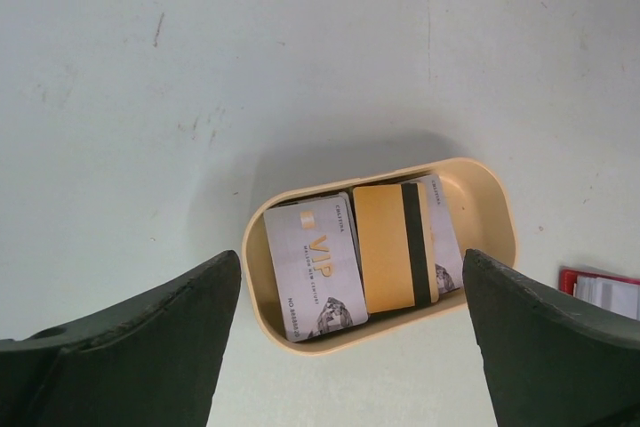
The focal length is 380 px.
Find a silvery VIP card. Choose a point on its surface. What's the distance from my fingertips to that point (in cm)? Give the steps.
Where the fingertips would meet: at (350, 260), depth ~ 14.9 cm
Silvery VIP card: at (309, 233), depth ~ 24.9 cm
Forward = object depth - fingertip depth = 24.9 - 14.9 = 10.0 cm
Right of the fingertips ~ -2.8 cm
Down from the fingertips ~ -0.6 cm
Total distance = sqrt(forward**2 + right**2 + down**2) = sqrt(10.0**2 + (-2.8)**2 + (-0.6)**2) = 10.4 cm
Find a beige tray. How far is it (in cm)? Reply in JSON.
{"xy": [476, 197], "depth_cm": 30.3}
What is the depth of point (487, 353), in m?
0.124
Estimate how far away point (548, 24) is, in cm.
35.9
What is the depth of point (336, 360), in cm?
27.6
